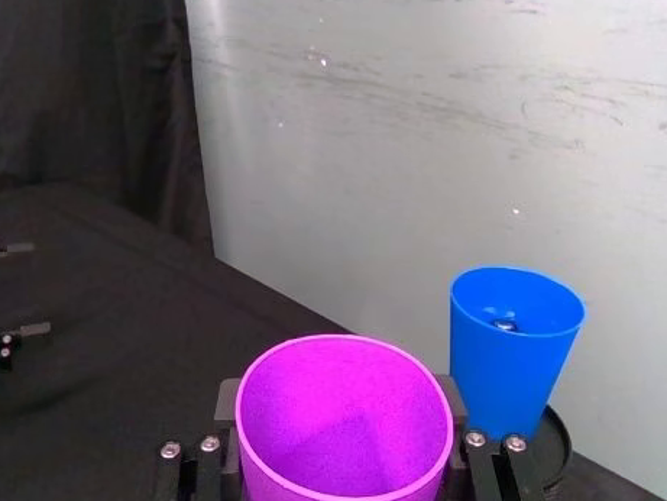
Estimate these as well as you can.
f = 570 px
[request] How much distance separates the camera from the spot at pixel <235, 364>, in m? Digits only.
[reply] 0.502
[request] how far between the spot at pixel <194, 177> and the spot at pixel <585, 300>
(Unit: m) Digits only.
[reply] 0.639
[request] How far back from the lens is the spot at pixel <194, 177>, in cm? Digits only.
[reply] 98.3
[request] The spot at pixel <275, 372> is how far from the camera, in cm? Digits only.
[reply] 16.0
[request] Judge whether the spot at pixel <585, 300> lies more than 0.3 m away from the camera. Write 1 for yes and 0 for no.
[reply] 1
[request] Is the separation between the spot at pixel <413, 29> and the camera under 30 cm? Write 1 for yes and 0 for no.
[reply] 0
